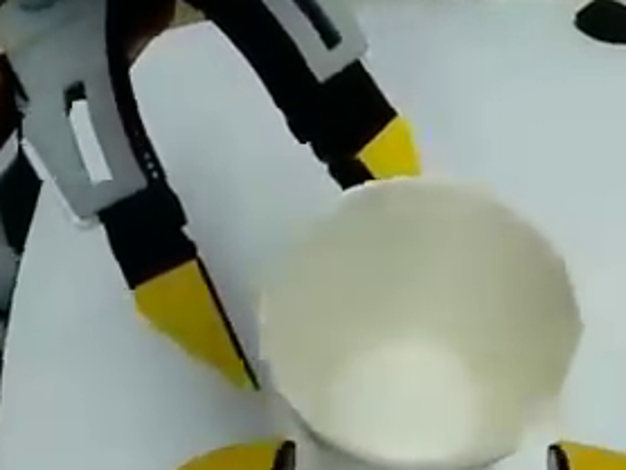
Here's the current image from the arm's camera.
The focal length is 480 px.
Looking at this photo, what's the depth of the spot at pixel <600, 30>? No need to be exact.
It's roughly 15 inches from the lens.
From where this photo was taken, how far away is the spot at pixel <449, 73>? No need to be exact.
14 inches, roughly.
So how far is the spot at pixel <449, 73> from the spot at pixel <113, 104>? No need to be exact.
It's about 12 inches.
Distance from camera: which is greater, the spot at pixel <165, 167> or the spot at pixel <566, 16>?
The spot at pixel <566, 16> is deeper.
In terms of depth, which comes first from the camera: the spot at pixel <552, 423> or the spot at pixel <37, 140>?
the spot at pixel <37, 140>
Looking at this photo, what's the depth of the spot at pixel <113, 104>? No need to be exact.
5 inches.
